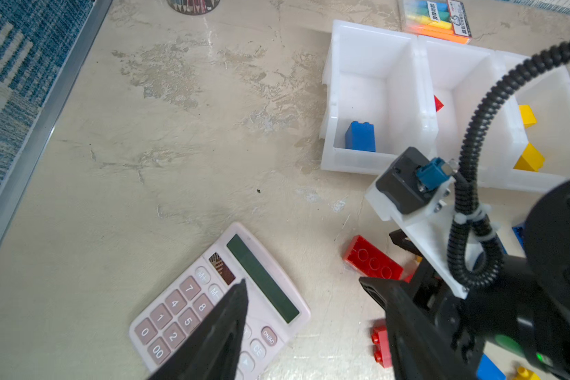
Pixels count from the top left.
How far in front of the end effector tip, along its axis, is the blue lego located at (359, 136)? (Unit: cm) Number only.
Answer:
22.9
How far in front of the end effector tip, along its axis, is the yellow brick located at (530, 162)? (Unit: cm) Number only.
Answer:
23.8
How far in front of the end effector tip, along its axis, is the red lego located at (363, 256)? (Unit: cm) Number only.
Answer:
13.7
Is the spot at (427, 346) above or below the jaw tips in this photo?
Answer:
Below.
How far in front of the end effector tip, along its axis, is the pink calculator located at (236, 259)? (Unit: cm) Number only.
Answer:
11.4
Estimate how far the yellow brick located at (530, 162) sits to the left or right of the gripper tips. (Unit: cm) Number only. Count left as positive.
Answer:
-31.6
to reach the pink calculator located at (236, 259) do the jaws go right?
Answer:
No.
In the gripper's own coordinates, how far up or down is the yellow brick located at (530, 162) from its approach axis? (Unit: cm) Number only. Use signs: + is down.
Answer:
5.6
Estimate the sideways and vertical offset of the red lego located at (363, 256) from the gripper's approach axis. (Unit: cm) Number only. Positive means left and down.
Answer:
(-5.8, 12.2)
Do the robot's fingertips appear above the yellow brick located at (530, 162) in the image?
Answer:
No.
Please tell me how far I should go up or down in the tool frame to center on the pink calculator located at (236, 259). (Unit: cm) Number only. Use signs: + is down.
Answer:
10.0
